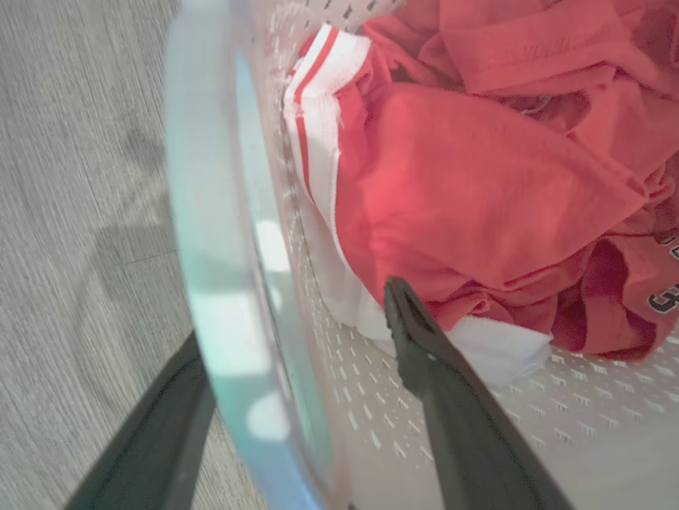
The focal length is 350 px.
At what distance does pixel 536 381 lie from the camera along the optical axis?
0.178 metres

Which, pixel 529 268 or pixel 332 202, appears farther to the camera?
pixel 529 268

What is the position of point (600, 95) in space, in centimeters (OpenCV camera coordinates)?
(10.6, -6.5, 13.9)

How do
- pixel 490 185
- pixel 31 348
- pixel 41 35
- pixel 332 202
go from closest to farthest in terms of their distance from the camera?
pixel 332 202
pixel 490 185
pixel 41 35
pixel 31 348

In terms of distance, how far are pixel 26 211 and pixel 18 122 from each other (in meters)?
0.052

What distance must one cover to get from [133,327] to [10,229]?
0.096m

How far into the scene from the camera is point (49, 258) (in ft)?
0.682

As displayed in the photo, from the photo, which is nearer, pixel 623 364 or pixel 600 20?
pixel 600 20

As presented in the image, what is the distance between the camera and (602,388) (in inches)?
6.67

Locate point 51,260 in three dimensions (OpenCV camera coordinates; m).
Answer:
(-0.183, 0.004, 0.208)

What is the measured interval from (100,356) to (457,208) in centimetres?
24.5

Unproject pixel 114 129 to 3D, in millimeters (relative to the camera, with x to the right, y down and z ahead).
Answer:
(-134, -74, 196)

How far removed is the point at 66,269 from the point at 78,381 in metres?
0.081

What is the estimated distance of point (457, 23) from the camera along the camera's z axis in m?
0.123

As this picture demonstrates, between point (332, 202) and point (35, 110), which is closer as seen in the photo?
point (332, 202)

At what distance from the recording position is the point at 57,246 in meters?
0.207

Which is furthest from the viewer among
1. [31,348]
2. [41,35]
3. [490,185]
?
[31,348]

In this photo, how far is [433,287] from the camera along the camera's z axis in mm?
159

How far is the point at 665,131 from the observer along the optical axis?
0.500 feet

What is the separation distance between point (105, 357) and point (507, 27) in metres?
0.287

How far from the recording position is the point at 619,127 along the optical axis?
0.148 meters

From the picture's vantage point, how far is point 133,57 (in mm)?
188

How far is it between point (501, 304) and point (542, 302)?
2.5cm
